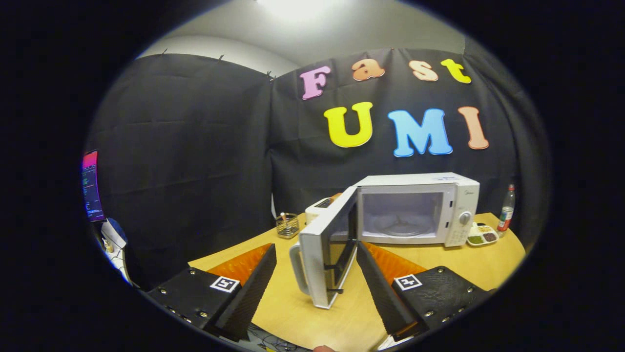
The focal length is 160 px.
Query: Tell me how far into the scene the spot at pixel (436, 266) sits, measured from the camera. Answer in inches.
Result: 10.9 in
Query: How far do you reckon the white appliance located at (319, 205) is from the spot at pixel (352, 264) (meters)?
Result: 0.271 m
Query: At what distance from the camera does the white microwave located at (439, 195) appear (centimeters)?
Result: 36.3 cm
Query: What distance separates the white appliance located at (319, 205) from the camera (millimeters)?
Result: 587 mm
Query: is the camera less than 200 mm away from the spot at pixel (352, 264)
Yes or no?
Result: No
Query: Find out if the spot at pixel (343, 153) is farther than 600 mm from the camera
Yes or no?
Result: Yes
